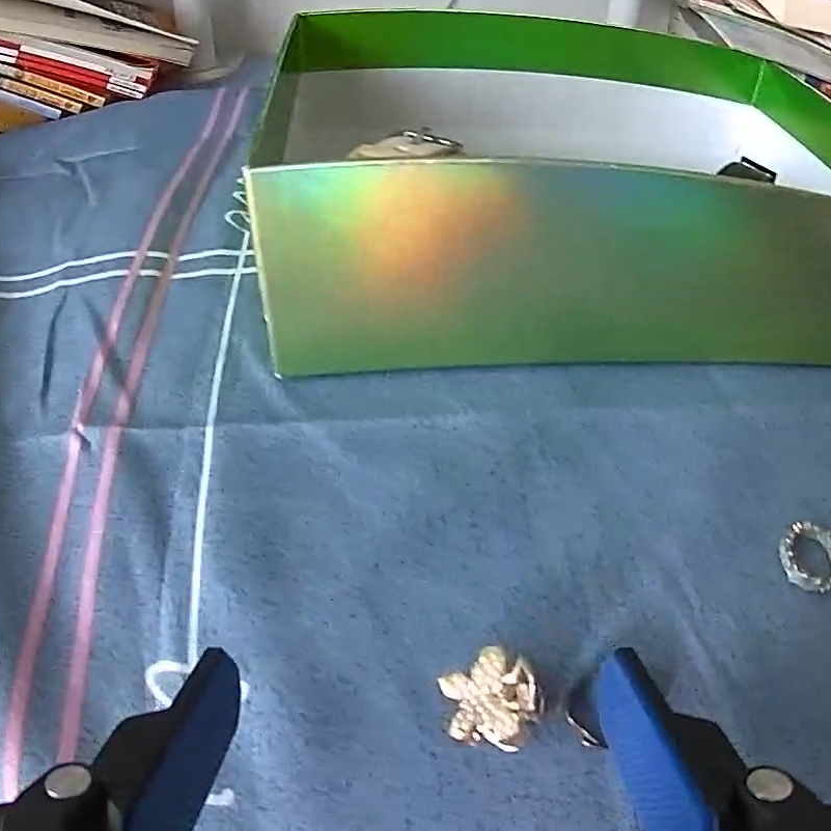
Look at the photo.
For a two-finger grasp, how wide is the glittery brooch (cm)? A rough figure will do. 2 centimeters
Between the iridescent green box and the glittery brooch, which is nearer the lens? The glittery brooch
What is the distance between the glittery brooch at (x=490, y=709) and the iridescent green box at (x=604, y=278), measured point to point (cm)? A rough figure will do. 12 centimeters
